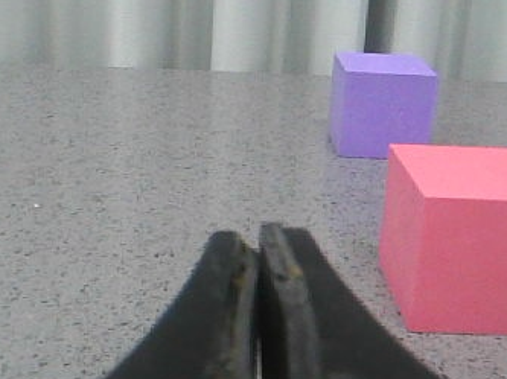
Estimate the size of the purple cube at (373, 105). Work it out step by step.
Actual size ~ 7.0 cm
Opposite edges: (330, 103), (434, 109)
Apparent size = sqrt((434 - 330)**2 + (109 - 103)**2) = 104 px
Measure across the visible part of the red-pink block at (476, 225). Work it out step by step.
Actual size ~ 8.1 cm
Opposite edges: (472, 331), (479, 147)
Apparent size = sqrt((479 - 472)**2 + (331 - 147)**2) = 184 px
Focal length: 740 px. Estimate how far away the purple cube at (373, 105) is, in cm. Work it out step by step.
Depth = focal length * actual size / apparent size = 740 * 7.0 / 104 = 49.8 cm
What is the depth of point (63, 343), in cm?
28.8
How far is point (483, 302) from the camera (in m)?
0.30
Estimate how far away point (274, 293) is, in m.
0.10
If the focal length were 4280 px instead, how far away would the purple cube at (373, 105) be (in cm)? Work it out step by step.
Depth = focal length * actual size / apparent size = 4280 * 7.0 / 104 = 288.1 cm
